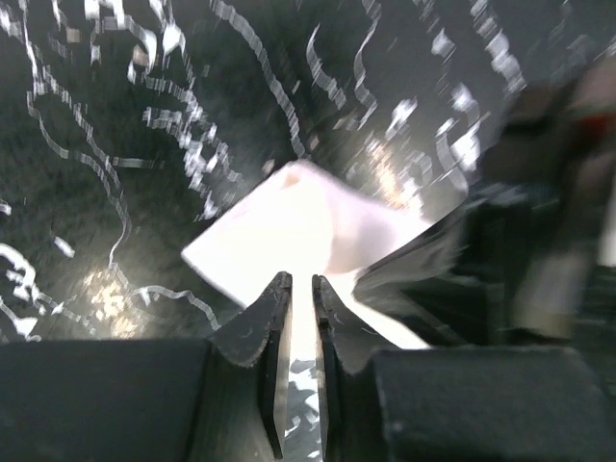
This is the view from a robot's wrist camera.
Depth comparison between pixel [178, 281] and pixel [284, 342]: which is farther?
Pixel [178, 281].
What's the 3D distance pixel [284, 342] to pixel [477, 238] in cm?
5.9 cm.
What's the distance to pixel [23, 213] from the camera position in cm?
16.4 cm.
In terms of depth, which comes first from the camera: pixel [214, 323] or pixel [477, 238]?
Pixel [477, 238].
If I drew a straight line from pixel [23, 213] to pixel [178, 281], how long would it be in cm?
7.3 cm.
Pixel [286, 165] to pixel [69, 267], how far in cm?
11.3 cm.
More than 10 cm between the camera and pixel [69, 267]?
Yep.
